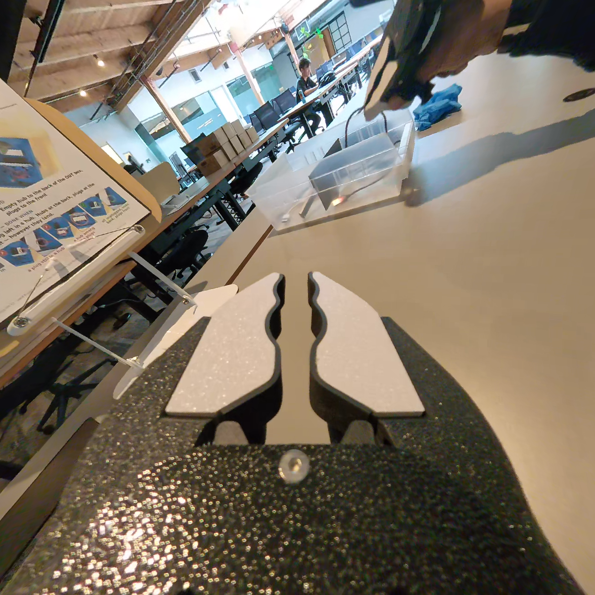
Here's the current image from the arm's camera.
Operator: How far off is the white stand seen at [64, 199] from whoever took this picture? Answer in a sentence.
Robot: The range from the camera to the white stand seen at [64, 199] is 0.360 m.
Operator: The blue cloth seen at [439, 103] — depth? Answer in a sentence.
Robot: The depth of the blue cloth seen at [439, 103] is 0.564 m.
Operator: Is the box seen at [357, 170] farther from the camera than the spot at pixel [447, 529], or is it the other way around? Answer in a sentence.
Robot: Checking the box seen at [357, 170] against the spot at pixel [447, 529], the farther from the camera turns out to be the box seen at [357, 170].
